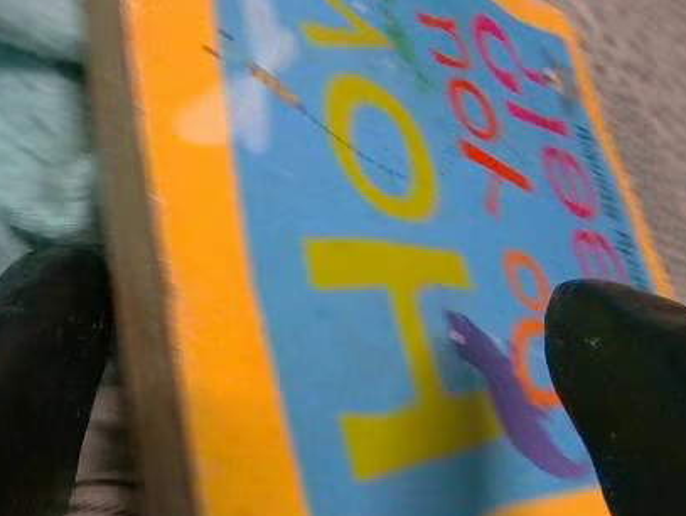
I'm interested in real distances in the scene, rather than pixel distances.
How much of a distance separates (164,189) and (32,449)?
0.03 meters

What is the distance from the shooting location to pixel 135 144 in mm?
83

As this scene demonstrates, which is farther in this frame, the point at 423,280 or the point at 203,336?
the point at 423,280

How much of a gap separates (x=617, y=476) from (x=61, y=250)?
76mm

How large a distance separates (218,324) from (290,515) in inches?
0.96

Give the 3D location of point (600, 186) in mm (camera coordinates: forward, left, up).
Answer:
(201, -73, 20)

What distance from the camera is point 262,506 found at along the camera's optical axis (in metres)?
0.08

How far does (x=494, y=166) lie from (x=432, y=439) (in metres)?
0.07

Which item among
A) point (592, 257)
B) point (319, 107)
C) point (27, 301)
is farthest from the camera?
point (592, 257)

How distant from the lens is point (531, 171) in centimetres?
16.7

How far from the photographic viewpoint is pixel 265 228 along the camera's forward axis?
0.10 m

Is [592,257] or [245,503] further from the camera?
[592,257]

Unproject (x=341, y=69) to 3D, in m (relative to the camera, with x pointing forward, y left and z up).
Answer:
(0.123, 0.000, 0.034)

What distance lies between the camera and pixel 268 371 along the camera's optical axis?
0.09m

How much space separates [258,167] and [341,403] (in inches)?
1.38

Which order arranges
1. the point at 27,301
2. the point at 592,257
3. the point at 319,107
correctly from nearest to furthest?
the point at 27,301
the point at 319,107
the point at 592,257

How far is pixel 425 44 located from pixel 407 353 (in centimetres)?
7.3

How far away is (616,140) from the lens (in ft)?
0.81

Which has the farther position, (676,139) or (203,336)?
(676,139)

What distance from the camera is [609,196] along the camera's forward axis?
0.666 feet

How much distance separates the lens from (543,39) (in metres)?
0.21

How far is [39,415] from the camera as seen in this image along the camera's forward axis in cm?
7.3

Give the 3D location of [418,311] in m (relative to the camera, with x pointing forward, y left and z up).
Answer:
(0.117, -0.013, -0.009)
